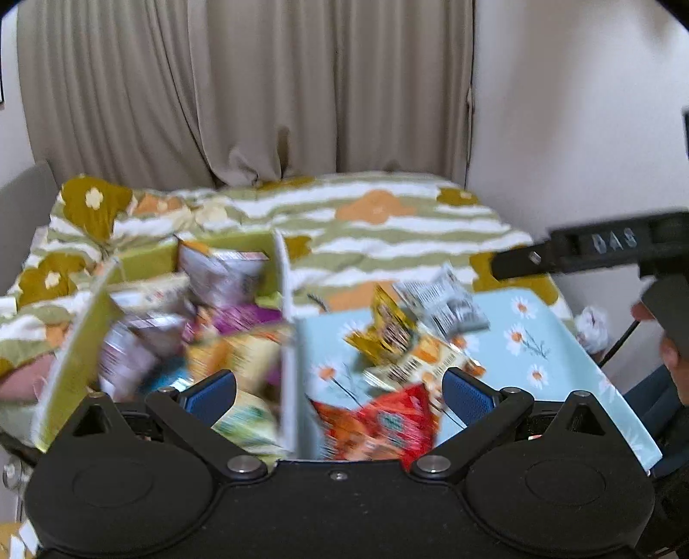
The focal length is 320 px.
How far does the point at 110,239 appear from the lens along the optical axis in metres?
0.922

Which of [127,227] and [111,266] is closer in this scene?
[111,266]

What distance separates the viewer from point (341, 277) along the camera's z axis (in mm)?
814

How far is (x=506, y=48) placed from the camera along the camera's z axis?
86.5 cm

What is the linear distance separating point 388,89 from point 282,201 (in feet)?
2.332

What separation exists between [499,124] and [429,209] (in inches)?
21.85

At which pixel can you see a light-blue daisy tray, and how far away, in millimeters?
(521, 327), 434 millimeters

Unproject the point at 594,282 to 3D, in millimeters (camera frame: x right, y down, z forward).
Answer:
(809, -49, 778)

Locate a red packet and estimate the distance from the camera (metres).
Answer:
[379, 426], 0.259 metres

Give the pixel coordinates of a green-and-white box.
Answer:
[80,344]

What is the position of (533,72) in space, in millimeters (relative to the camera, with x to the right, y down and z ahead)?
(709, -824, 788)

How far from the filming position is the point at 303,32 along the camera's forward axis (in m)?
0.952

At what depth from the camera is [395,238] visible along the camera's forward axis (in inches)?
37.30

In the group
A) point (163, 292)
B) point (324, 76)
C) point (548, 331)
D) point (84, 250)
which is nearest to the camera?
point (163, 292)

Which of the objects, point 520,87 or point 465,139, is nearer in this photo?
point 520,87

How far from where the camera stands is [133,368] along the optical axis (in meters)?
0.229

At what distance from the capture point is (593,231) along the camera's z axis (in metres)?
0.089

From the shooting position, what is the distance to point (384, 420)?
10.42 inches

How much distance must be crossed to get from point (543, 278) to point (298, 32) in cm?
126.1

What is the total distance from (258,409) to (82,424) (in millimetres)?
151

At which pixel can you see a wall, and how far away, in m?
(581,108), 0.648 m
